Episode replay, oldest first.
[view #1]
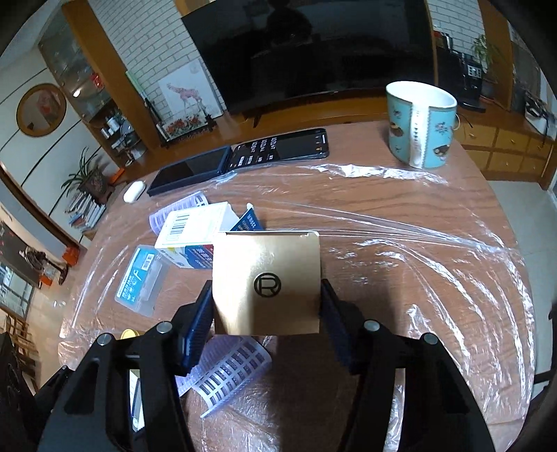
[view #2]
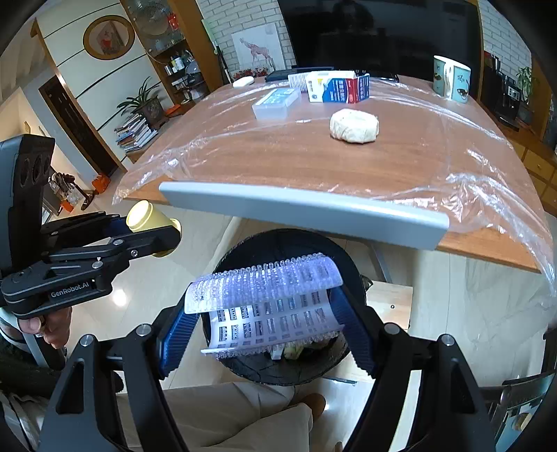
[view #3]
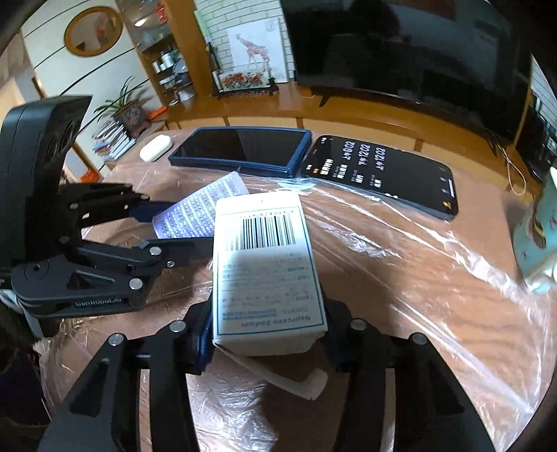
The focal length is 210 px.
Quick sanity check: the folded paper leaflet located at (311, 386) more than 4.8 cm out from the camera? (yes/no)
yes

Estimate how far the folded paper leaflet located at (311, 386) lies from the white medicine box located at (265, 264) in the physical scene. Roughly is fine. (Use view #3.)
about 8 cm

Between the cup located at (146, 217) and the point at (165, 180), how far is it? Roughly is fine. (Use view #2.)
about 17 cm

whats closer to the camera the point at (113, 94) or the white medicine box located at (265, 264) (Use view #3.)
the white medicine box located at (265, 264)

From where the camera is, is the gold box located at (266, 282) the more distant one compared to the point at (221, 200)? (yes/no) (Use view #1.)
no

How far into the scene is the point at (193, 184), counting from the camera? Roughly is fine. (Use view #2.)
about 21 cm

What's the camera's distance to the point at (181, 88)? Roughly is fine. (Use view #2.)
about 161 cm

